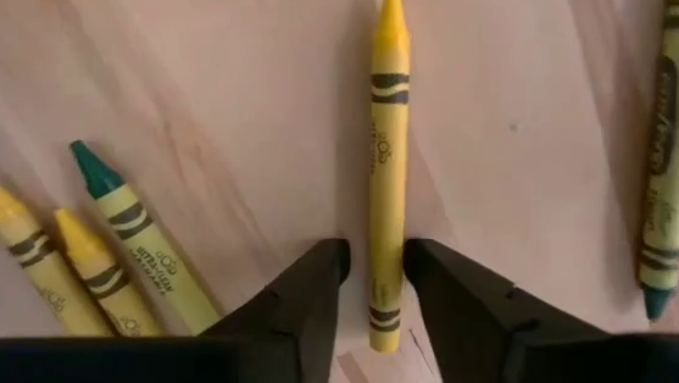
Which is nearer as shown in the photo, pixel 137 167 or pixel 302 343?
pixel 302 343

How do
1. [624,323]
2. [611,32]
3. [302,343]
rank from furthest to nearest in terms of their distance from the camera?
1. [624,323]
2. [611,32]
3. [302,343]

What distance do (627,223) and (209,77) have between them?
102mm

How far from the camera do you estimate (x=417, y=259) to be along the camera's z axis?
0.094 metres

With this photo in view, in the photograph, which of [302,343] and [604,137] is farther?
[604,137]

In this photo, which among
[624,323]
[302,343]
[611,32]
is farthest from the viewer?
[624,323]

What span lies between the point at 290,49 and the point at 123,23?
0.032 metres

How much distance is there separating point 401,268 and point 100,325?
0.240ft

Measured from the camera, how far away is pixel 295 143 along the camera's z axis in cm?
8.5

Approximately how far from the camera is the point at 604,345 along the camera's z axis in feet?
0.133

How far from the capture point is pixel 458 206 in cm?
9.2

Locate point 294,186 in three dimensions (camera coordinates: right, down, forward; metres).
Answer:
(-0.010, -0.001, 0.089)

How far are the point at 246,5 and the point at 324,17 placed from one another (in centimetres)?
1.5

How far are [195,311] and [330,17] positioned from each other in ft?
0.239

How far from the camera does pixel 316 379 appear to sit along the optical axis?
0.230 feet

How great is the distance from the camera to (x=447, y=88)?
0.083 metres

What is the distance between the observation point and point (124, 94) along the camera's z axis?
0.081 metres

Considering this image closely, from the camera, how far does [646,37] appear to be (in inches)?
3.13

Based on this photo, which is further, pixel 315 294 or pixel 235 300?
pixel 235 300

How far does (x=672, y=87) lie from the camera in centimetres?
8.1

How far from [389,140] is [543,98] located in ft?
0.111

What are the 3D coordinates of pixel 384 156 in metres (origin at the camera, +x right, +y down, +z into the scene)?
(0.010, -0.008, 0.085)

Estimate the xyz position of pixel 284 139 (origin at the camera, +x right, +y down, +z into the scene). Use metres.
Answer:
(-0.012, -0.011, 0.085)
